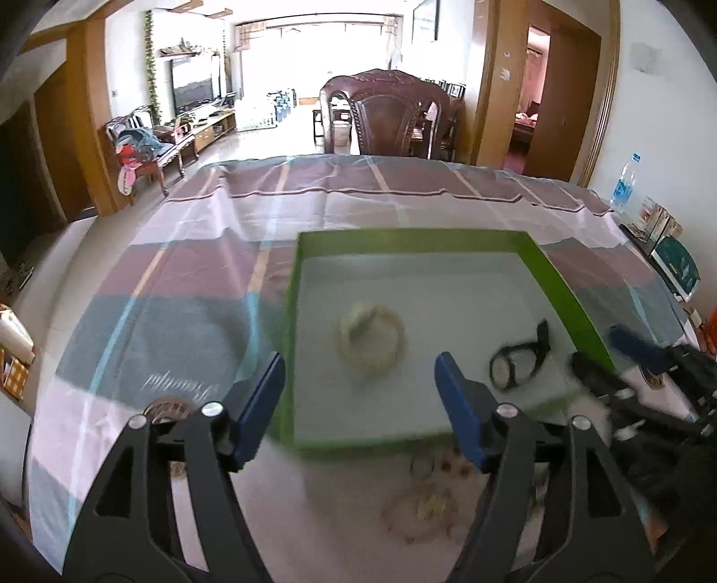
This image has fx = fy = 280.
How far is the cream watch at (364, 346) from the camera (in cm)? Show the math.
True size ≈ 6.6 cm
Edges: (347, 366), (394, 311)
Size in pixels = √((394 − 347)² + (366 − 311)²) = 72 px
Distance from the camera = focal length × true size / size in pixels = 280 × 6.6 / 72 = 25.7 cm
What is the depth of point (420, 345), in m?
0.261
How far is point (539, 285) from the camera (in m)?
0.277
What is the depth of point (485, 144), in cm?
185.2
